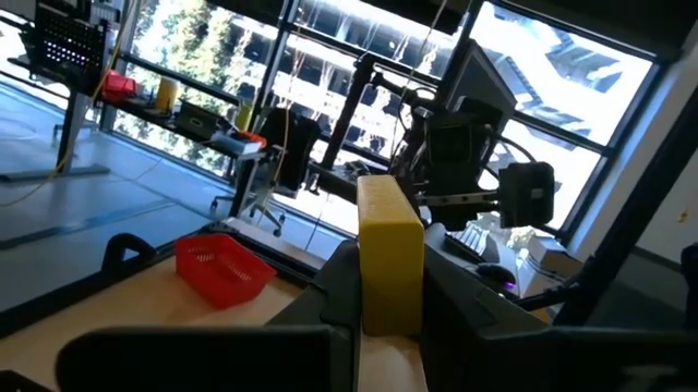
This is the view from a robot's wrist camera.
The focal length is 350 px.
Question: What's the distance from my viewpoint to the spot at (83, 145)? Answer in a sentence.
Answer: The distance from the camera to the spot at (83, 145) is 3.47 metres.

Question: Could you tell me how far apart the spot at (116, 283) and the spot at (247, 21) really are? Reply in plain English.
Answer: Straight-line distance, the spot at (116, 283) to the spot at (247, 21): 3.55 metres.

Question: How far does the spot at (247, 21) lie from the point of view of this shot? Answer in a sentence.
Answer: Relative to the camera, the spot at (247, 21) sits at a depth of 3.46 metres.

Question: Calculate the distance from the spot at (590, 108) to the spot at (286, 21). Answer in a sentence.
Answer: As the crow flies, the spot at (590, 108) to the spot at (286, 21) is 2.97 metres.

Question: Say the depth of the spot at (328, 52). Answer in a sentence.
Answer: The camera sees the spot at (328, 52) at a depth of 3.41 metres.

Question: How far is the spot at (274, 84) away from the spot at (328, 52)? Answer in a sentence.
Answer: In the real scene, the spot at (274, 84) and the spot at (328, 52) are separated by 0.63 metres, point to point.

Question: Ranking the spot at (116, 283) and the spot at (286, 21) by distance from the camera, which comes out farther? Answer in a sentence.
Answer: Between the spot at (116, 283) and the spot at (286, 21), the one lying at greater depth is the spot at (286, 21).

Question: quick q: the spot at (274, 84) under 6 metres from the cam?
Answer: yes

